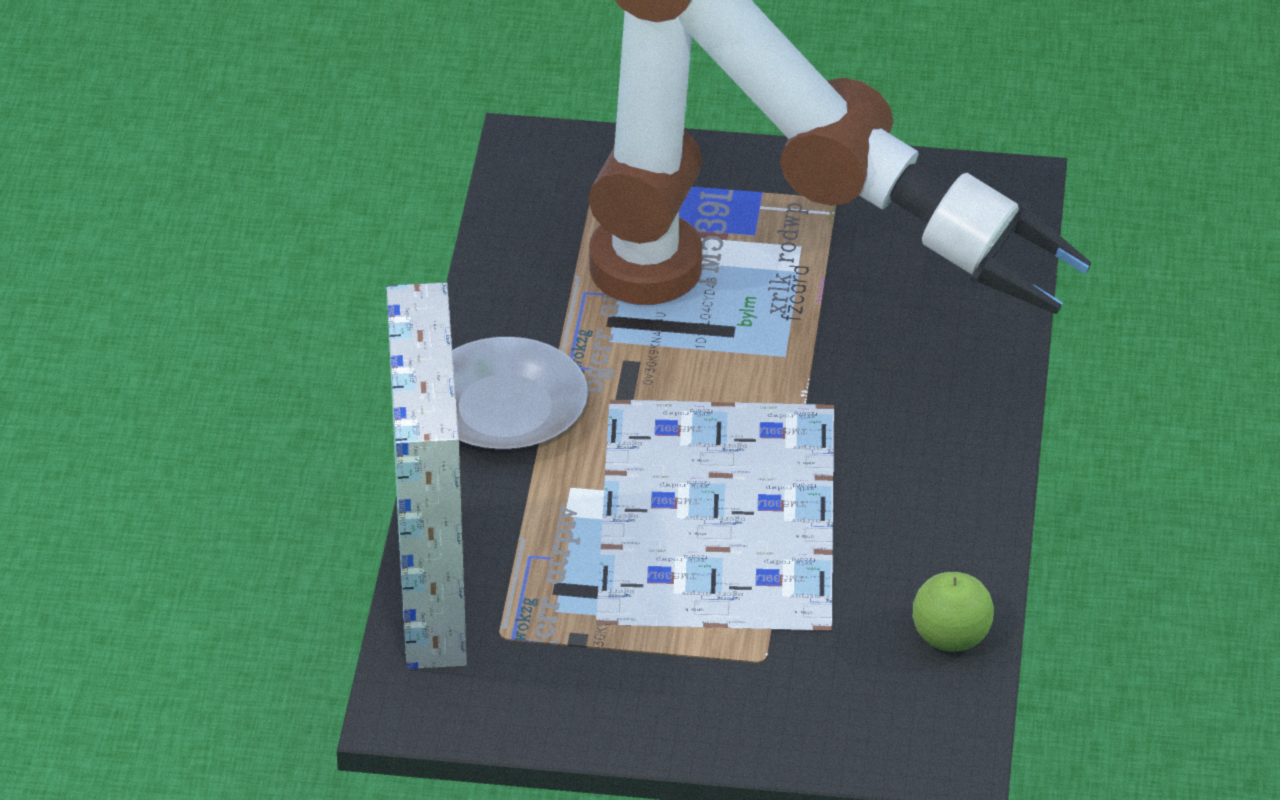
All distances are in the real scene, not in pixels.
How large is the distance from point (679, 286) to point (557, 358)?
15.5 centimetres

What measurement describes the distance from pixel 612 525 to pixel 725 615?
15.4cm

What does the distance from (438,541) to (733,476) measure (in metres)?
0.39

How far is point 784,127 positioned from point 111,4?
7.211 feet

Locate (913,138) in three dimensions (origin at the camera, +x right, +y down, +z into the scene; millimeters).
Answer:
(356, -340, 6303)

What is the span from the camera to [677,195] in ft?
14.99

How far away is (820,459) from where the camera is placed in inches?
176.34

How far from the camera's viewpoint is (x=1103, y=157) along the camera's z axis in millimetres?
6274

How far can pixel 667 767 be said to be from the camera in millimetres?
4195

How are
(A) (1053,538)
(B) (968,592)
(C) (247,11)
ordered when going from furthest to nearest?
(C) (247,11) > (A) (1053,538) > (B) (968,592)

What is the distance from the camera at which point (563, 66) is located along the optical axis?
252.52 inches

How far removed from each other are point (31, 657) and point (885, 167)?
5.028ft

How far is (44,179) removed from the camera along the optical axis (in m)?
6.24

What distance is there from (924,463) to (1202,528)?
135.1 centimetres

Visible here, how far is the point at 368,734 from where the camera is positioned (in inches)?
166.31

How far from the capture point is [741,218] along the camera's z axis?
4733 mm

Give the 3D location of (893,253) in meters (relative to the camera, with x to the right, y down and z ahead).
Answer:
(0.246, -0.142, 4.697)

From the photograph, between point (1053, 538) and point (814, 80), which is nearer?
point (814, 80)

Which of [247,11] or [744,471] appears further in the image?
[247,11]

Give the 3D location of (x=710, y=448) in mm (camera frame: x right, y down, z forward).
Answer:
(65, 45, 4490)

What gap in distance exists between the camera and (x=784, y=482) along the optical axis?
445.6 cm

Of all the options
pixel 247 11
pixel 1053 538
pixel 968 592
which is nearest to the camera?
pixel 968 592

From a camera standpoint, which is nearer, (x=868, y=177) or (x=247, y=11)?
(x=868, y=177)
